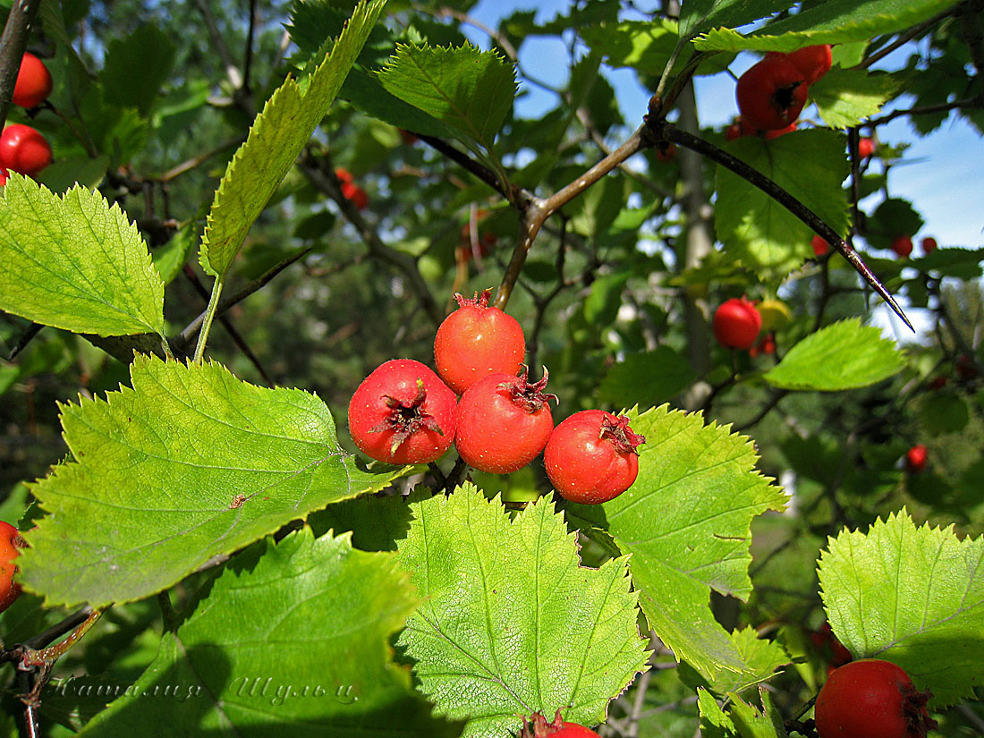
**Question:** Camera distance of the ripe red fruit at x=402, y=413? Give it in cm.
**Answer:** approximately 8.4 cm

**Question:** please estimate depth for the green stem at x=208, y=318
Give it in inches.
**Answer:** approximately 3.6 in

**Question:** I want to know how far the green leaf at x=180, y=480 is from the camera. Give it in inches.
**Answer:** approximately 3.1 in

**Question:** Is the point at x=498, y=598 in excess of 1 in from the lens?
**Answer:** yes

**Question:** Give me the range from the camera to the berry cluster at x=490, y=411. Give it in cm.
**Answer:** approximately 8.6 cm

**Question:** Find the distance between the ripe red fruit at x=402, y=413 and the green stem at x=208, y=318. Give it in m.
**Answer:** approximately 0.029 m

